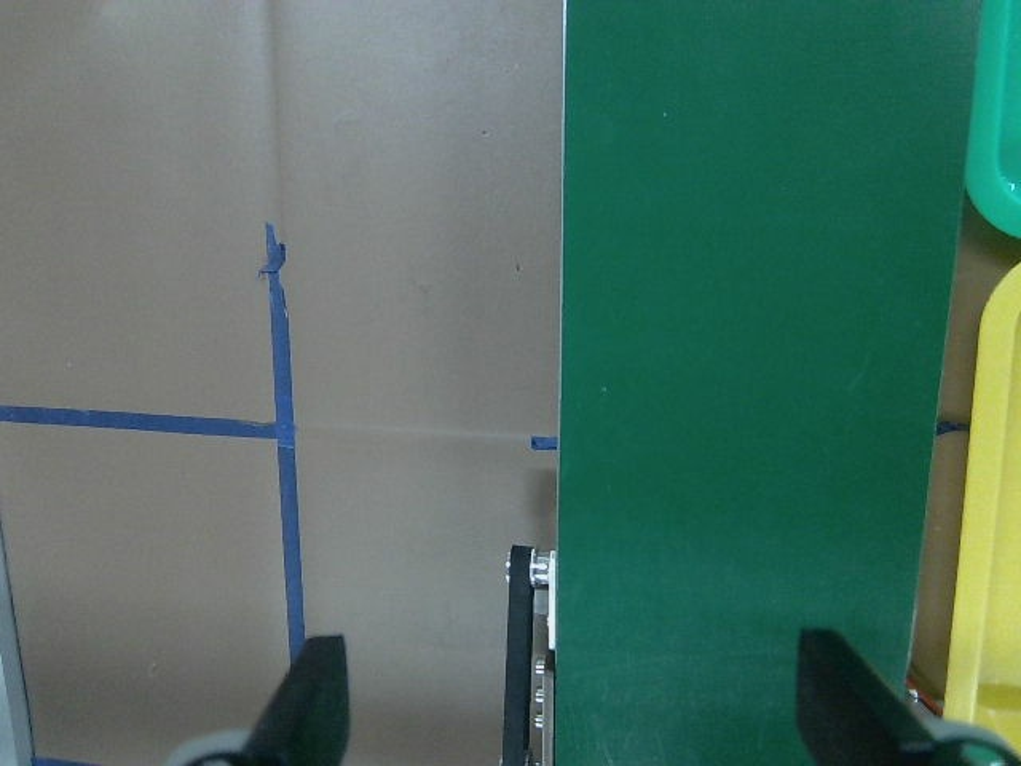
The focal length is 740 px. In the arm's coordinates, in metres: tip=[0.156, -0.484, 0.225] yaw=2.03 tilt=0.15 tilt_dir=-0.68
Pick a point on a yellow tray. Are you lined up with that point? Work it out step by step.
Yellow tray: pixel (983, 677)
Going straight down, the gripper lands at: (594, 465)
Error right in the picture ≈ 0.195 m
Error up in the picture ≈ -0.127 m
Picture right, in the arm's axes = (cos(yaw), sin(yaw)) = (cos(2.03), sin(2.03)) = (-0.443, 0.896)
Picture up, in the arm's axes = (-sin(yaw), cos(yaw)) = (-0.896, -0.443)
Move = error right × picture right + error up × picture up = 0.195 × (-0.443, 0.896) + (-0.127) × (-0.896, -0.443) = (0.027, 0.231) m
Goal = tip + move = (0.156, -0.484) + (0.027, 0.231) = (0.183, -0.253) m
Length of the move = √(0.027² + 0.231²) = 0.233 m
Lined up (within 0.02 m)? 0.233 ≥ 0.02, so no
